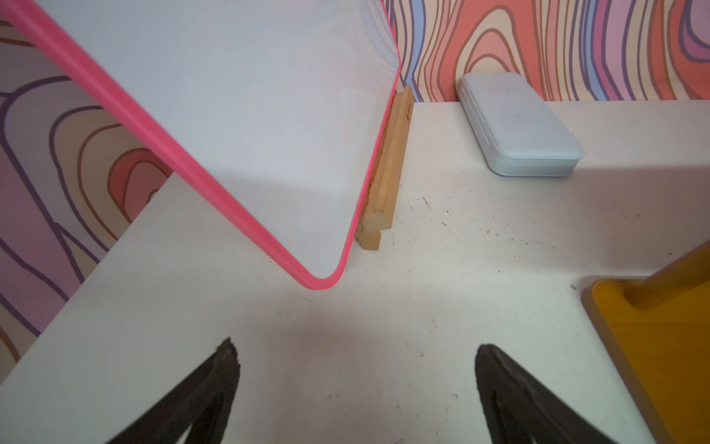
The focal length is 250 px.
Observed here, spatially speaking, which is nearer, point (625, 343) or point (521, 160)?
point (625, 343)

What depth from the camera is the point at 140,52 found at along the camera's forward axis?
71mm

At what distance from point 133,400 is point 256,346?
0.262ft

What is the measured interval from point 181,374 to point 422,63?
45.0 centimetres

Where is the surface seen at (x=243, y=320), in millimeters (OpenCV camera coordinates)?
(-86, 73, 190)

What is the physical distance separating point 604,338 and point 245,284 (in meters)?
0.265

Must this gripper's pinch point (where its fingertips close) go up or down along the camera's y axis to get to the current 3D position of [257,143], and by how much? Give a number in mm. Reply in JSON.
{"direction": "up", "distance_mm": 80}

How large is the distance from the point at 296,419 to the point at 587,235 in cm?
27.2

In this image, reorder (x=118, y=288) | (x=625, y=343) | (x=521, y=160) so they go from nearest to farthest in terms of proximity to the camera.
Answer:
(x=625, y=343) < (x=118, y=288) < (x=521, y=160)

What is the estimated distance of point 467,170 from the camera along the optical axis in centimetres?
28.3

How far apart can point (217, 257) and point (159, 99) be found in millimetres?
181

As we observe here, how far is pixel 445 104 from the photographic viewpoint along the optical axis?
0.382 metres

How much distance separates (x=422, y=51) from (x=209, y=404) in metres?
0.443

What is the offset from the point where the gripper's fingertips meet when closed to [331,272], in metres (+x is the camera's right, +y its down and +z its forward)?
(-0.014, -0.021, 0.048)

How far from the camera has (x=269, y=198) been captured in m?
0.107

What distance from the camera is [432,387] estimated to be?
157 mm

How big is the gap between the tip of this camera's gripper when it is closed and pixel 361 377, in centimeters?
8.2

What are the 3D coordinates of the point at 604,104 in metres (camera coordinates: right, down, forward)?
(0.363, -0.157, 0.361)

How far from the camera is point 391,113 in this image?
0.269 m

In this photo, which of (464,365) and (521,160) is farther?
(521,160)

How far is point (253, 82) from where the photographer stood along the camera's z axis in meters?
0.108

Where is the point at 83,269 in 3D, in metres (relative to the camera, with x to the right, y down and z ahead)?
(-0.269, 0.047, 0.243)

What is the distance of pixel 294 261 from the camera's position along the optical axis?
0.117 meters

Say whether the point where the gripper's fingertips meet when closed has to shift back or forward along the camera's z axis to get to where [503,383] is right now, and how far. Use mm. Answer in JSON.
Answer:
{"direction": "back", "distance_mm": 18}

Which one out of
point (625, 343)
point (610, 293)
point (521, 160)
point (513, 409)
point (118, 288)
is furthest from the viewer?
point (521, 160)

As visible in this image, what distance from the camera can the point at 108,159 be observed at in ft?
0.910

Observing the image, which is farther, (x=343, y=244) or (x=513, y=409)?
(x=343, y=244)
